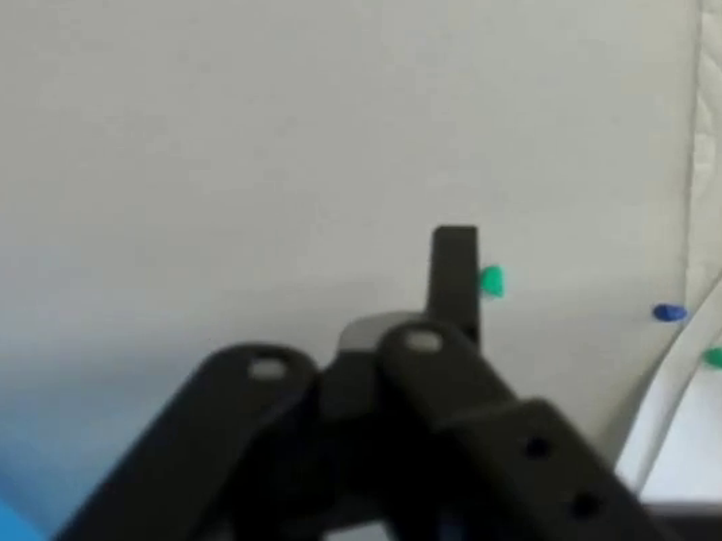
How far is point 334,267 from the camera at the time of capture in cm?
23.0

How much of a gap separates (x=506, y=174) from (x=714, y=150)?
0.046 m

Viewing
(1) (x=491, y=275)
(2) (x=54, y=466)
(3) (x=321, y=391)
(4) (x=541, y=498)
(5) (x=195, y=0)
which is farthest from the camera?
(2) (x=54, y=466)

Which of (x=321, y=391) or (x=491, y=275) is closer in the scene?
(x=321, y=391)

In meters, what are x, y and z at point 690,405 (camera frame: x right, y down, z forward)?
(0.081, 0.033, 0.239)

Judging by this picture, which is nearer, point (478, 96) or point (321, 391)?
point (321, 391)

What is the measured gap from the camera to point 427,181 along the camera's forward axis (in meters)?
0.219

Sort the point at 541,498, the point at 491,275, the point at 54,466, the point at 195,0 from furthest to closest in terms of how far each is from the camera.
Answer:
the point at 54,466
the point at 491,275
the point at 195,0
the point at 541,498

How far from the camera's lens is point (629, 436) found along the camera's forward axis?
9.53 inches

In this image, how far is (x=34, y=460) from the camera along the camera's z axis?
0.261m

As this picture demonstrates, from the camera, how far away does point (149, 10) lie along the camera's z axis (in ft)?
0.671

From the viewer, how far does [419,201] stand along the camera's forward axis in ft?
0.726

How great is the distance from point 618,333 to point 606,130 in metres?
0.052

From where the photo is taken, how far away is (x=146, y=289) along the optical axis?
0.236 meters

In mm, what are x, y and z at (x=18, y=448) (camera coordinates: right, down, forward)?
(-84, 44, 260)

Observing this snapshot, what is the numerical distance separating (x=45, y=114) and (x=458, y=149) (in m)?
0.089

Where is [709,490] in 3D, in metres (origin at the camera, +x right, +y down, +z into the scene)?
(0.088, 0.056, 0.248)

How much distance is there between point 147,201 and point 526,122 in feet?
0.282

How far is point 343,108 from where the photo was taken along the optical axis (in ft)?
0.696

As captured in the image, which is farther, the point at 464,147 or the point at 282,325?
the point at 282,325

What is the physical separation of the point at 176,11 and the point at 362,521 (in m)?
0.122

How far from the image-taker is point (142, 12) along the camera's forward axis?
0.673 ft
